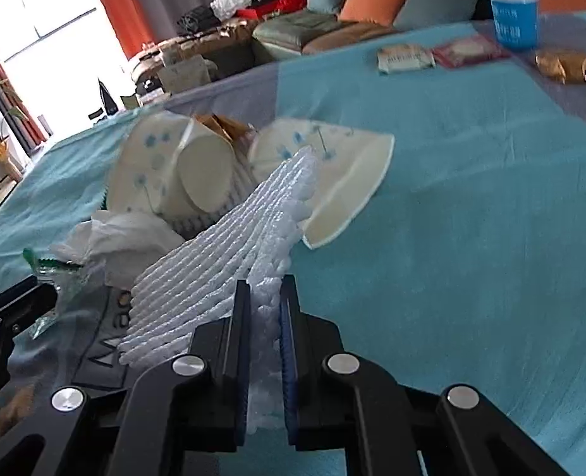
Q: how about pixel <15, 182>, is it farther than 2000 millimetres from the camera
Reply YES or NO.
A: YES
Q: Camera-wise, pixel <323, 388> or pixel <278, 108>, which is closer?
A: Pixel <323, 388>
Q: Give me the depth of pixel <240, 50>.
A: About 2307 millimetres
Q: Tell me the distance from the camera to pixel <29, 273>.
A: About 284 millimetres
Q: Estimate the camera's range to pixel <346, 36>.
A: About 1570 millimetres
